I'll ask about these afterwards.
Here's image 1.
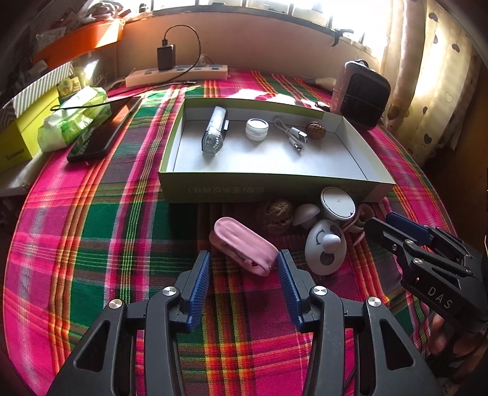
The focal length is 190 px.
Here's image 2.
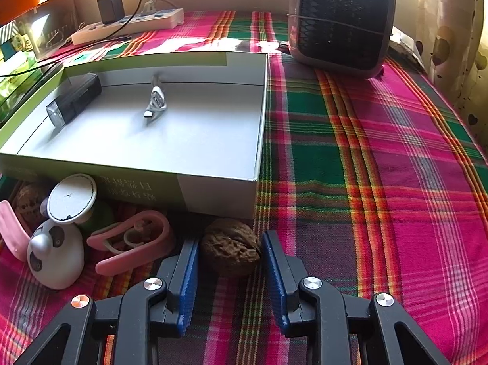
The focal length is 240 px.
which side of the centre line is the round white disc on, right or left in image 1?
Right.
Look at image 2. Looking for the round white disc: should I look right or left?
Left.
